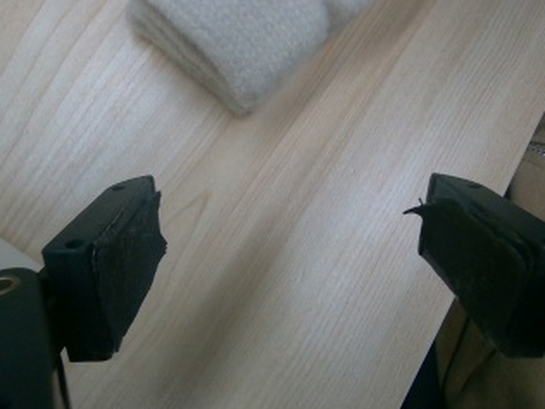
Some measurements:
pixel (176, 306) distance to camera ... 15.6 centimetres.
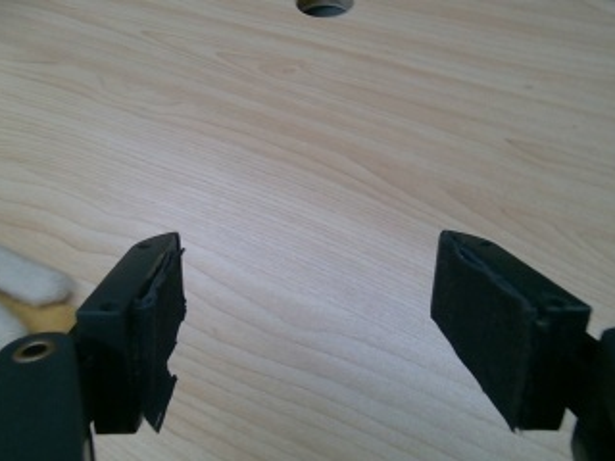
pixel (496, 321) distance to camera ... 7.9 centimetres.
